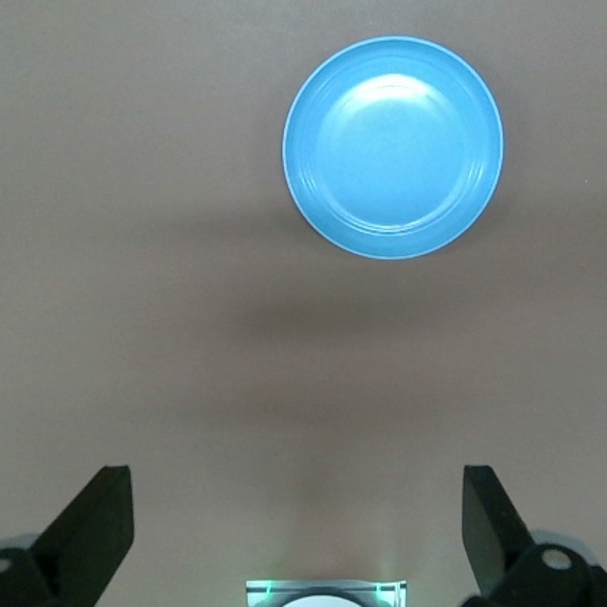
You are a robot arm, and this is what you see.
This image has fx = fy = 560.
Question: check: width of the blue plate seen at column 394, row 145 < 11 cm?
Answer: no

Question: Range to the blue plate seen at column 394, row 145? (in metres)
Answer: About 0.518 m from the camera.

